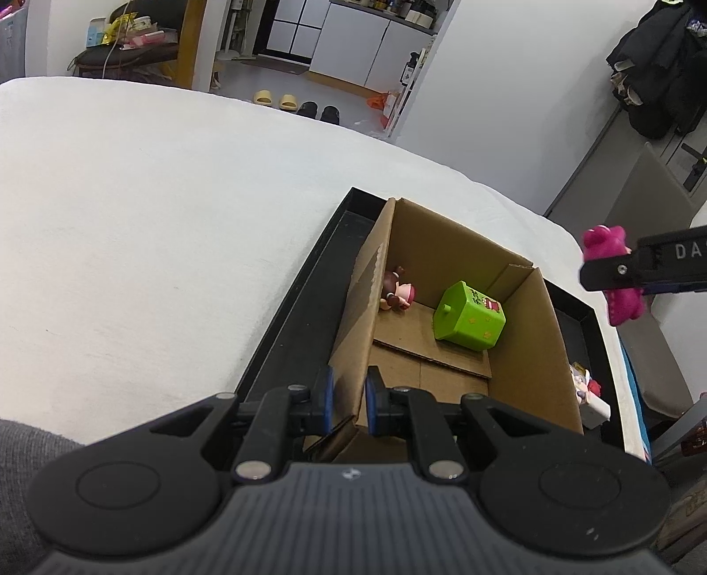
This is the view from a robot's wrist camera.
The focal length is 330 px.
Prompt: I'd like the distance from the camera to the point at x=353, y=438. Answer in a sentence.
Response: The point at x=353, y=438 sits 13.3 centimetres from the camera.

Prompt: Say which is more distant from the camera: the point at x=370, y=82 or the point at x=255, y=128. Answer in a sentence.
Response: Of the two, the point at x=370, y=82 and the point at x=255, y=128, the farther is the point at x=370, y=82.

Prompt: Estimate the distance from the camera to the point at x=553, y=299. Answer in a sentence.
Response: The point at x=553, y=299 is at a depth of 43.8 centimetres.

